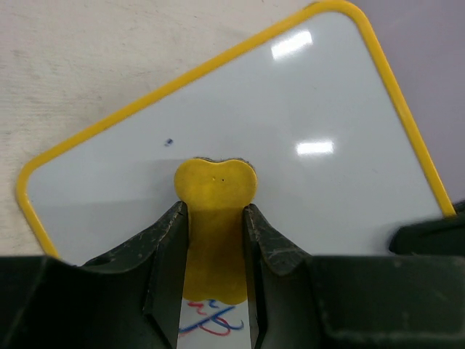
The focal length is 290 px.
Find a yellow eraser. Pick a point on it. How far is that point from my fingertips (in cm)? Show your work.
Where the fingertips would meet: at (216, 209), depth ≈ 14.9 cm
Yellow eraser: at (215, 189), depth ≈ 13.6 cm
Forward = object depth - fingertip depth = 13.6 - 14.9 = -1.3 cm
Right of the fingertips ≈ 0.0 cm
Down from the fingertips ≈ -1.1 cm
Distance = √(forward² + right² + down²) = √((-1.3)² + 0.0² + (-1.1)²) = 1.7 cm
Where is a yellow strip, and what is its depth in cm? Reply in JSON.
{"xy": [62, 148], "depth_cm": 16.1}
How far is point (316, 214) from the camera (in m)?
0.15
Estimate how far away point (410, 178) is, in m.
0.14
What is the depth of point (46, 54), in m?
0.20
